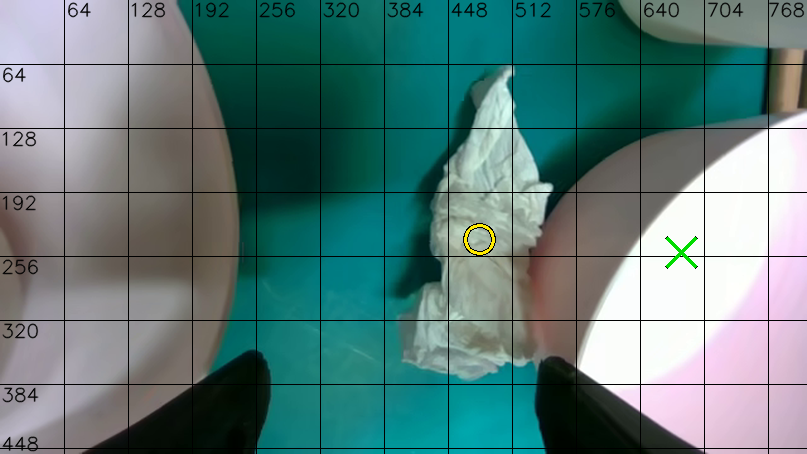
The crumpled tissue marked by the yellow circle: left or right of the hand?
right
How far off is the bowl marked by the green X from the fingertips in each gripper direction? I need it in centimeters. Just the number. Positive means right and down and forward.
[9.6, -0.3, 5.2]
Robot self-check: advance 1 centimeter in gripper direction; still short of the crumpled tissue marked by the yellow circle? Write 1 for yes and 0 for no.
1
